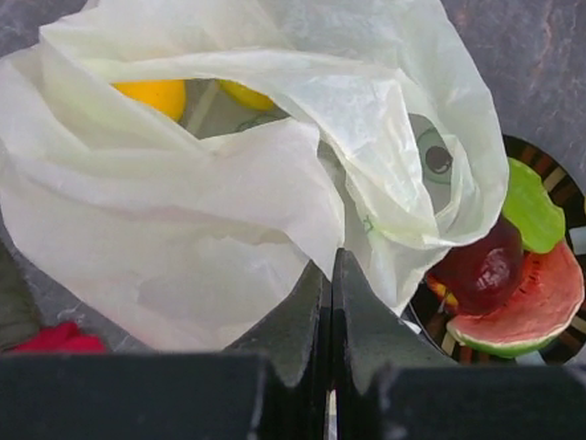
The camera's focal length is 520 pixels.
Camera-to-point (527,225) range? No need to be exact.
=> ~0.43 meters
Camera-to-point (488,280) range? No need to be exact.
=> ~0.38 meters
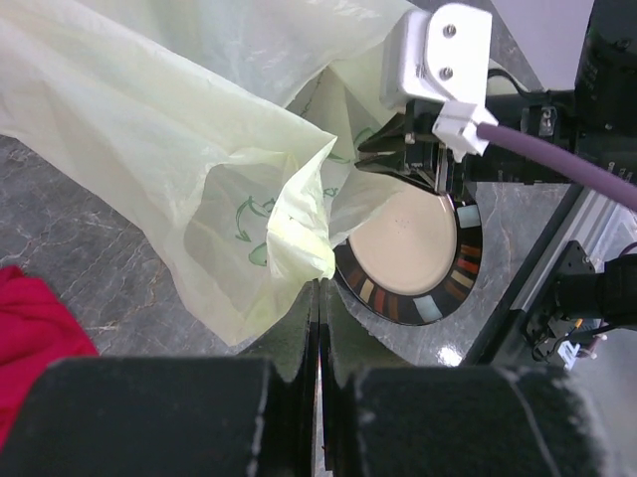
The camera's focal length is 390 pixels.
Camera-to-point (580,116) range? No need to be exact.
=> ~0.20 meters
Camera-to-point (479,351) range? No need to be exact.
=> ~0.49 meters
